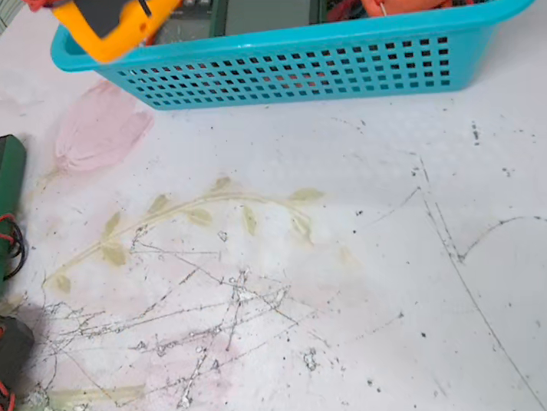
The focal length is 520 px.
> What's the distance to the surface at (x=244, y=316) from the camera position in centimeters?
36.5 cm
> Who is nearer to the camera, the surface at (x=413, y=368) or the surface at (x=518, y=42)?
the surface at (x=413, y=368)
> Okay, the surface at (x=2, y=298) versus the surface at (x=367, y=353): which one's closer to the camera?
the surface at (x=367, y=353)
